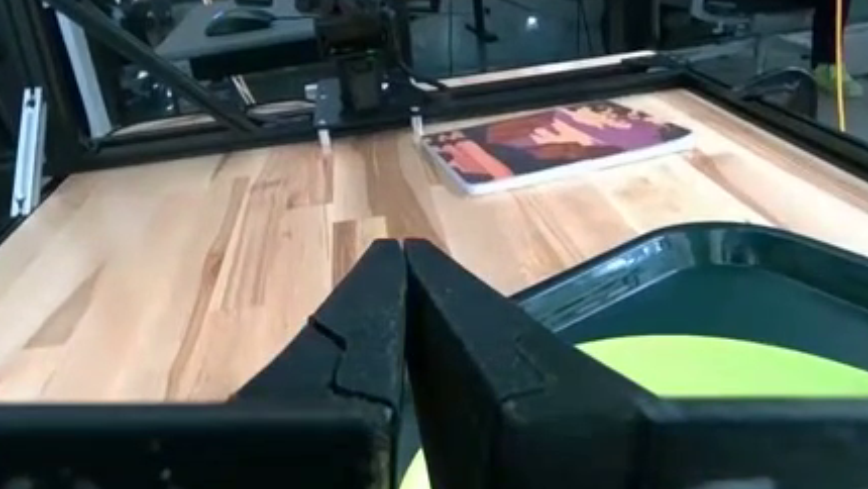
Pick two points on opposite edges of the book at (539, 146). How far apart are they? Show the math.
Actual span ≈ 23.3 cm
Endpoints: (439, 167), (662, 121)
Span in the image = √((662 - 439)² + (167 - 121)²) = 228 px
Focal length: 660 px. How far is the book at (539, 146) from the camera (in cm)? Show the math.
Distance = focal length · actual span / span in the image = 660 · 23.3 / 228 = 67.4 cm
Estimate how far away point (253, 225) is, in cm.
58.1
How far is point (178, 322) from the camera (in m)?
0.453
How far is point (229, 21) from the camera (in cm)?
119.9
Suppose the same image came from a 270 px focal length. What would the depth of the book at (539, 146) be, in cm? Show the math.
Distance = focal length · actual span / span in the image = 270 · 23.3 / 228 = 27.6 cm
